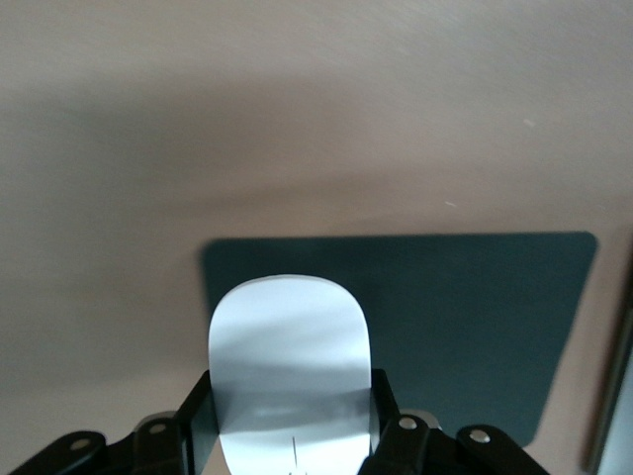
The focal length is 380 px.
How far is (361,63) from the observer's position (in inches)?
6.26

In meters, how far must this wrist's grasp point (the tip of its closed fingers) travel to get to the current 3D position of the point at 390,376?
0.081

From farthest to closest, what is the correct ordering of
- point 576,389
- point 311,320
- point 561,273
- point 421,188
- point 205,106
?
point 576,389
point 561,273
point 421,188
point 205,106
point 311,320

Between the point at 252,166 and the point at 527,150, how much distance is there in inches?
5.04

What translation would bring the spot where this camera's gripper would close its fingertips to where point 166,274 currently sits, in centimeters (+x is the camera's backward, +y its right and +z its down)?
(-2.7, -6.6, -4.6)

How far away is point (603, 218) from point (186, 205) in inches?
8.21

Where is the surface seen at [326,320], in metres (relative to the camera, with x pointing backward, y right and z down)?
(-0.137, 0.003, 0.028)

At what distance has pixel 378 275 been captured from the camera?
0.652 feet

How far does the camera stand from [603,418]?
247mm

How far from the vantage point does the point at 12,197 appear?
0.171 m

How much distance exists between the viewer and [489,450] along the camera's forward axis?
0.321 feet

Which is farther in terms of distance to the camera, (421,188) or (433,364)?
(433,364)

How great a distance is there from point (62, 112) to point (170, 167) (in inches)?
1.86

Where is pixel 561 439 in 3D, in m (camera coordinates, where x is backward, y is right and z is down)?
(-0.260, 0.165, 0.135)

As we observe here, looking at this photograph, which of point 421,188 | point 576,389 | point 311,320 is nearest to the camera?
point 311,320

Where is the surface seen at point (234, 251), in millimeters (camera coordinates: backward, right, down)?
(-189, -42, 5)

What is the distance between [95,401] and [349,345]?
17.1cm

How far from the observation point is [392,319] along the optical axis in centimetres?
20.9

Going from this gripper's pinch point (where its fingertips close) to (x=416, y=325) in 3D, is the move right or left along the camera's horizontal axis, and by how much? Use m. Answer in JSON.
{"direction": "right", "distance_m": 0.064}

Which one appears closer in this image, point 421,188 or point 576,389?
point 421,188

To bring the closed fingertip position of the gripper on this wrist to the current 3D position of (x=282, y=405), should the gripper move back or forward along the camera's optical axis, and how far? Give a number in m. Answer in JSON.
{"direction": "back", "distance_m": 0.019}

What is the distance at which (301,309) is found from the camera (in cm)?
13.5

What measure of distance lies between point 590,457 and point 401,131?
271 mm

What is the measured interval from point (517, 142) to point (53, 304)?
0.790 ft

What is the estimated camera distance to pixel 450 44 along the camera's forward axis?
158 millimetres

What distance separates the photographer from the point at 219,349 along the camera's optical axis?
138mm
